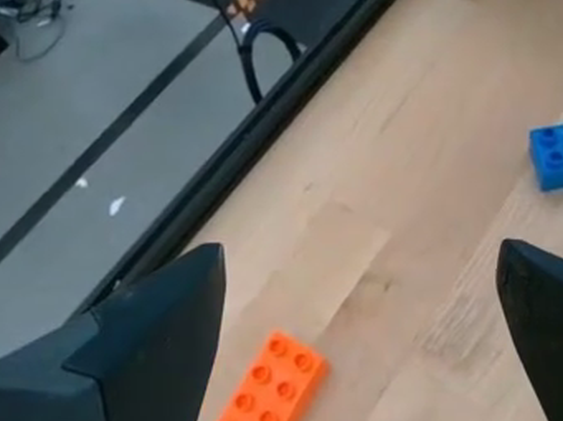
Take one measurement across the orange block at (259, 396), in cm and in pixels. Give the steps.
True size ≈ 3.6 cm
Opposite edges: (238, 384), (298, 420)
Apparent size = √((298 - 238)² + (420 - 384)²) = 70 px
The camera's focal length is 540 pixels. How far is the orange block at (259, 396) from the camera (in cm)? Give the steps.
Distance from the camera = focal length × true size / apparent size = 540 × 3.6 / 70 = 27.8 cm
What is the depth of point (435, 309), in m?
0.290
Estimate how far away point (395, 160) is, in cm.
34.6
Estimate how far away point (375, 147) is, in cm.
35.6
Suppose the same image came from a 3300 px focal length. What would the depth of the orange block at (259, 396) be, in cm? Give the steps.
Distance from the camera = focal length × true size / apparent size = 3300 × 3.6 / 70 = 169.7 cm
